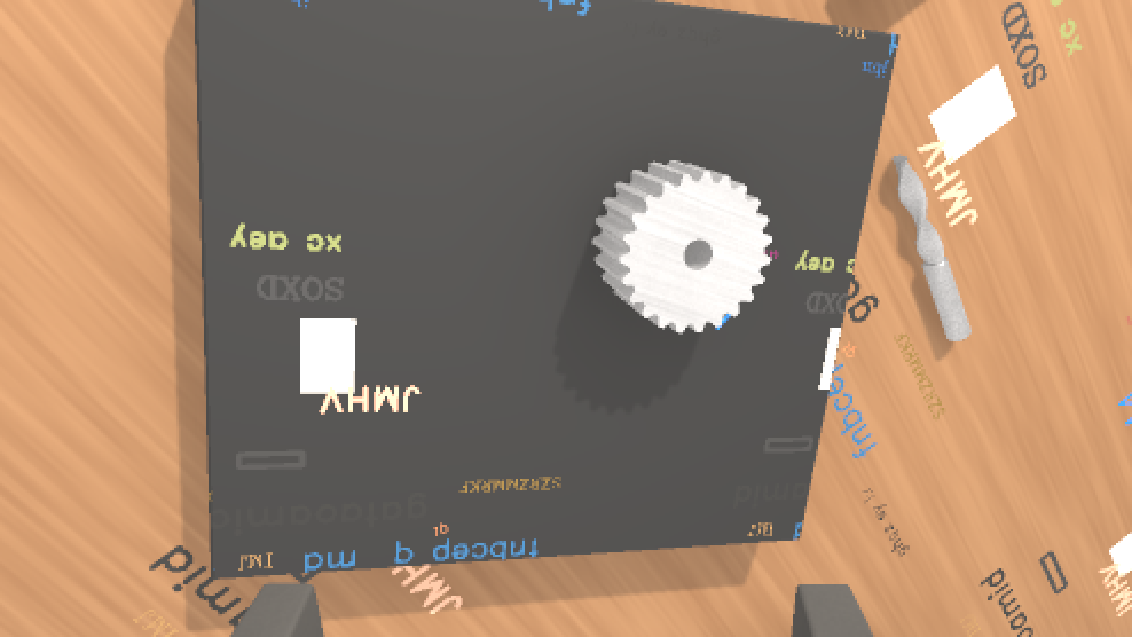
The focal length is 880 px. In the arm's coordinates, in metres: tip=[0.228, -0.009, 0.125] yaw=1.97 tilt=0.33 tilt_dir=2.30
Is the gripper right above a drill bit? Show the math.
Drill bit: pixel (933, 255)
Spot straight below the gripper: (461, 403)
Offset right in the picture ≈ 0.157 m
Offset up in the picture ≈ 0.024 m
Picture right, in the arm's axes = (cos(yaw), sin(yaw)) = (cos(1.97), sin(1.97)) = (-0.389, 0.921)
Picture up, in the arm's axes = (-sin(yaw), cos(yaw)) = (-0.921, -0.389)
Move = offset right × picture right + offset up × picture up = 0.157 × (-0.389, 0.921) + 0.024 × (-0.921, -0.389) = (-0.083, 0.135) m
New position = tip + move = (0.228, -0.009) + (-0.083, 0.135) = (0.145, 0.126) m
Length of the move = √((-0.083)² + 0.135²) = 0.158 m
Lined up (within 0.02 m)? 0.158 ≥ 0.02, so no
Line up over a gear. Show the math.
Gear: pixel (663, 237)
Spot straight below the gripper: (461, 403)
Offset right in the picture ≈ 0.049 m
Offset up in the picture ≈ 0.046 m
Picture right, in the arm's axes = (cos(yaw), sin(yaw)) = (cos(1.97), sin(1.97)) = (-0.389, 0.921)
Picture up, in the arm's axes = (-sin(yaw), cos(yaw)) = (-0.921, -0.389)
Move = offset right × picture right + offset up × picture up = 0.049 × (-0.389, 0.921) + 0.046 × (-0.921, -0.389) = (-0.061, 0.027) m
New position = tip + move = (0.228, -0.009) + (-0.061, 0.027) = (0.167, 0.018) m
Length of the move = √((-0.061)² + 0.027²) = 0.067 m
Lined up before the move (within 0.02 m)? 0.067 ≥ 0.02, so no
